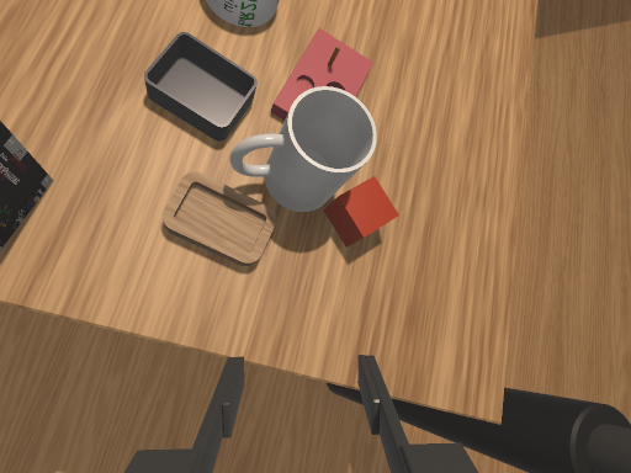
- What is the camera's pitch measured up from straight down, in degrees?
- around 22 degrees
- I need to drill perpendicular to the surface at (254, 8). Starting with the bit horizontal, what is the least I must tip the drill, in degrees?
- around 2 degrees
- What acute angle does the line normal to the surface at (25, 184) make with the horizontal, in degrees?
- around 0 degrees
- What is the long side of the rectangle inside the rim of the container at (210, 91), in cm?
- around 8 centimetres
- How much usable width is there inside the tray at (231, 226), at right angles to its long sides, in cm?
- around 4 centimetres
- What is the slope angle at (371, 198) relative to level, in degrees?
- around 0 degrees
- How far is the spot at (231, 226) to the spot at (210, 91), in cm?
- around 13 centimetres
